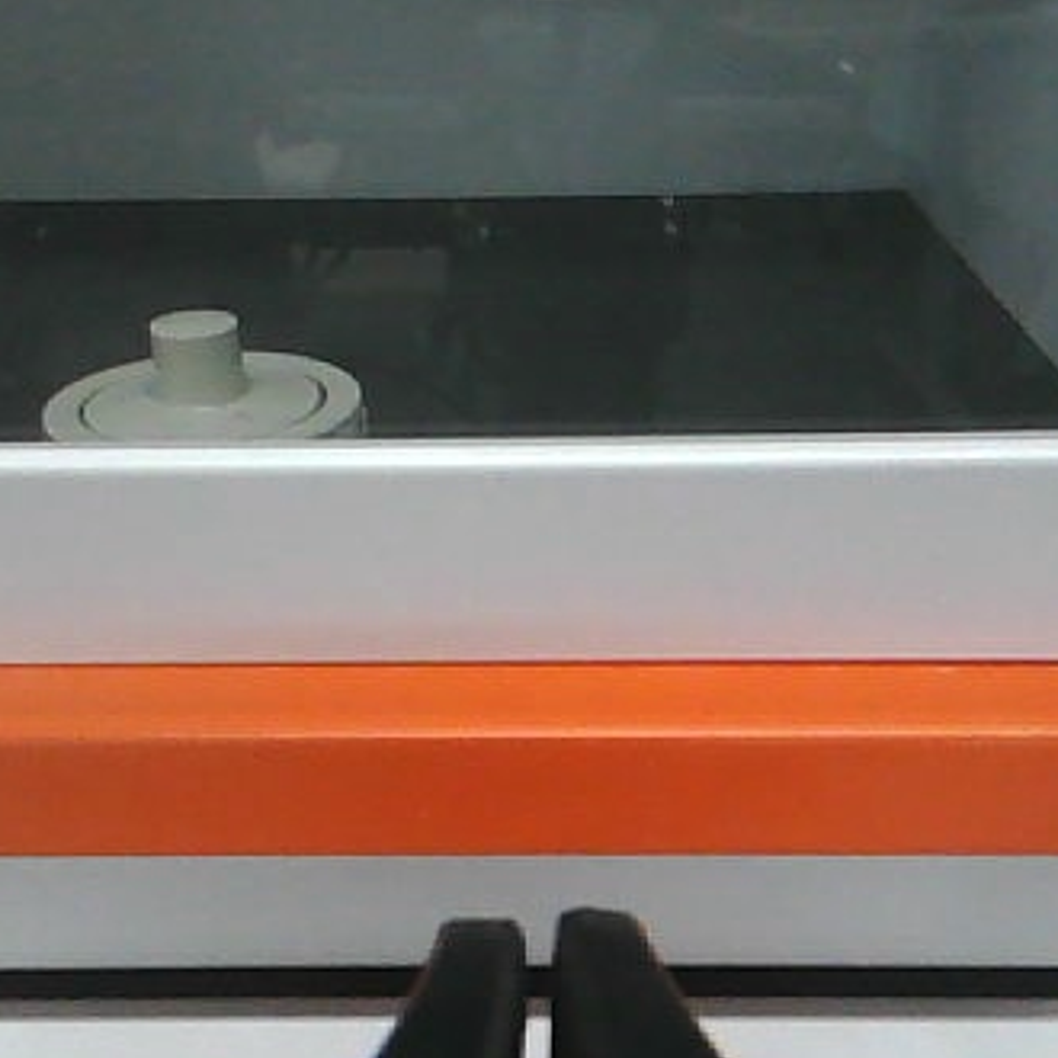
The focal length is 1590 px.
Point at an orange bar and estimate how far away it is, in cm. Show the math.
Pixel: (389, 755)
Edge pixels: (384, 665), (384, 854)
Apparent size = 854 - 665 = 189 px
Physical size ≈ 3.0 cm
Depth = focal length · physical size / apparent size = 1590 · 3.0 / 189 = 25.2 cm
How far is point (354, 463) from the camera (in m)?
0.238
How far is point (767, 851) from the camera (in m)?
0.237
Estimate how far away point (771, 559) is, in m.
0.243
